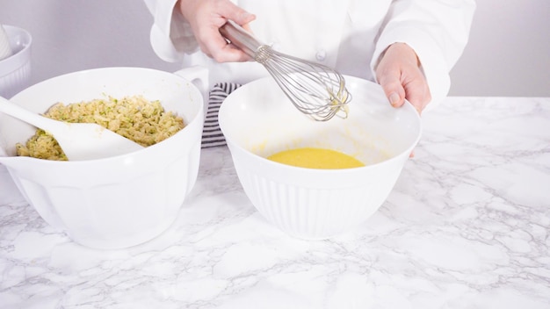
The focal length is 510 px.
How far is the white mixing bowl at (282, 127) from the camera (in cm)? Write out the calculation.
Opposite edges: (219, 127), (421, 127)
Actual size ≈ 25.9 cm
Size in the image = 421 − 219 = 202 px
Distance from the camera = focal length × actual size / size in the image = 510 × 25.9 / 202 = 65.4 cm
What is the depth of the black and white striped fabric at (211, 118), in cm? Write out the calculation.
Opposite edges: (226, 82), (210, 147)
Actual size ≈ 10.8 cm
Size in the image = √((226 − 210)² + (147 − 82)²) = 67 px
Distance from the camera = focal length × actual size / size in the image = 510 × 10.8 / 67 = 82.2 cm
